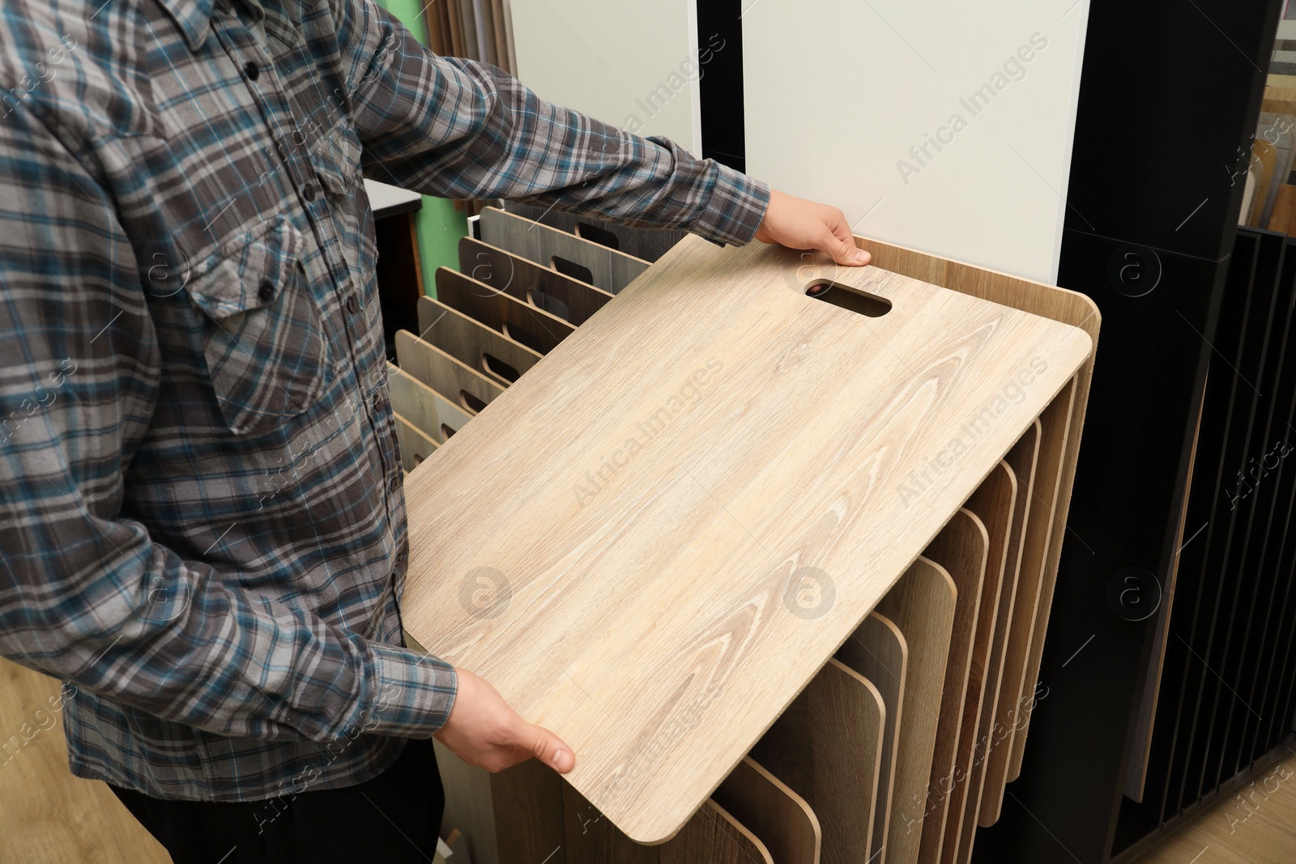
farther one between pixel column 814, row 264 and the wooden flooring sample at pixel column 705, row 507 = pixel column 814, row 264
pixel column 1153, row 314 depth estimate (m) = 1.37
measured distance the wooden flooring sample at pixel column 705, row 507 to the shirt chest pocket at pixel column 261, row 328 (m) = 0.42
